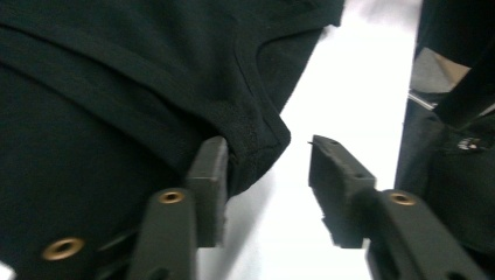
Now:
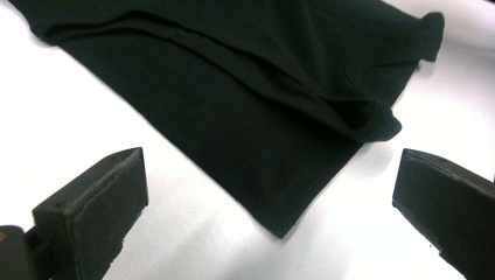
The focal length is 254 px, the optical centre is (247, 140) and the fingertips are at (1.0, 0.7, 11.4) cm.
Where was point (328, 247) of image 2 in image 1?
out of view
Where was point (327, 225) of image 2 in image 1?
out of view
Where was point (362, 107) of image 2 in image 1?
[229, 131]
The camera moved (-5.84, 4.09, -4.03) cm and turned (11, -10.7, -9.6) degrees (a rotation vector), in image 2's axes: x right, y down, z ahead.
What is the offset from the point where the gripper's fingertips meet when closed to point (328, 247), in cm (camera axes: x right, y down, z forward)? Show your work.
In image 1: out of view, so can't triangulate
Estimated depth ≈ 13.5 cm
Right of the camera = (x − centre x) × depth ÷ focal length = (328 − 247) × 13.5 ÷ 254 = 4.3 cm
Down from the camera = (y − centre y) × depth ÷ focal length = (247 − 140) × 13.5 ÷ 254 = 5.7 cm
Offset = (right, down, depth) − fingertips = (4.3, 5.7, 13.5) − (1.0, 0.7, 11.4) = (3.3, 5.0, 2.1) cm
Is that point where the fingertips would close? no
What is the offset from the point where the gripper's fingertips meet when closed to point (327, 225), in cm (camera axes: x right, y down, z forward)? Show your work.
In image 1: out of view, so can't triangulate
Estimated depth ≈ 14.3 cm
Right of the camera = (x − centre x) × depth ÷ focal length = (327 − 247) × 14.3 ÷ 254 = 4.5 cm
Down from the camera = (y − centre y) × depth ÷ focal length = (225 − 140) × 14.3 ÷ 254 = 4.8 cm
Offset = (right, down, depth) − fingertips = (4.5, 4.8, 14.3) − (1.0, 0.7, 11.4) = (3.5, 4.1, 2.9) cm
Is that point where the fingertips would close? no
